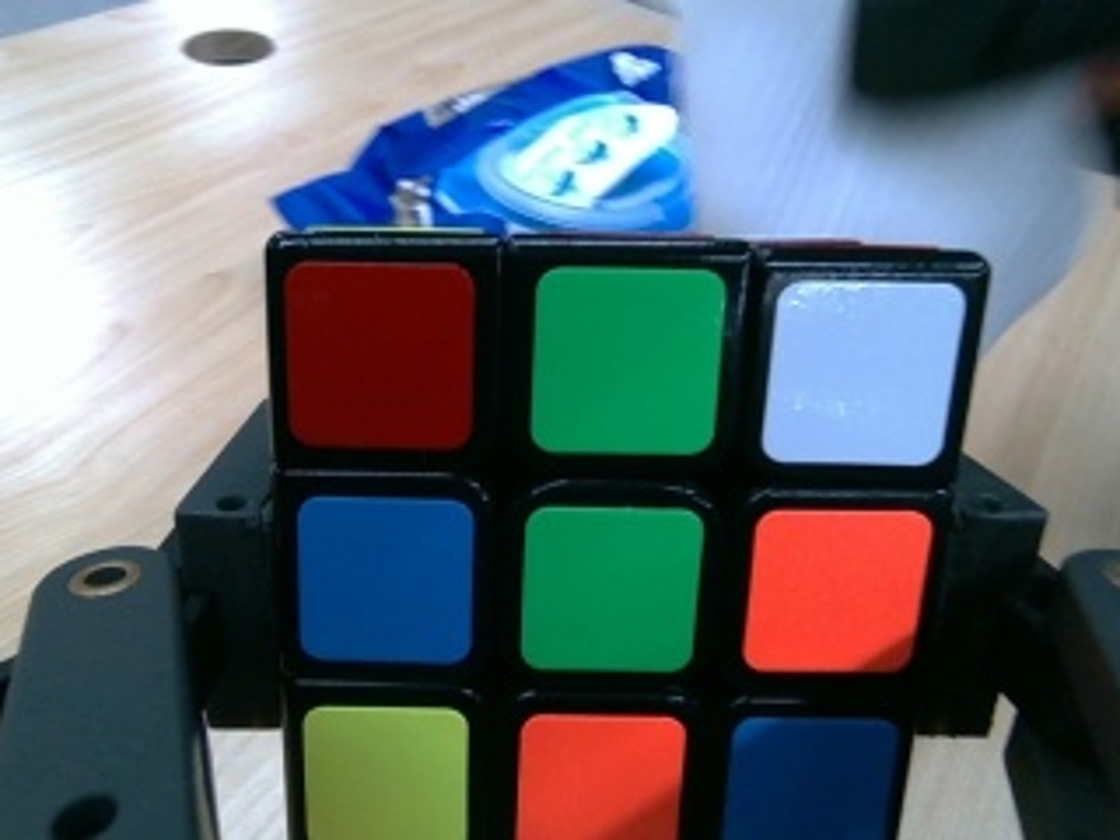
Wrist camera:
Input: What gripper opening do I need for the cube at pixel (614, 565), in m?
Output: Looks like 0.016 meters.
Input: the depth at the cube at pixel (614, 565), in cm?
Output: About 7.1 centimeters from the camera.
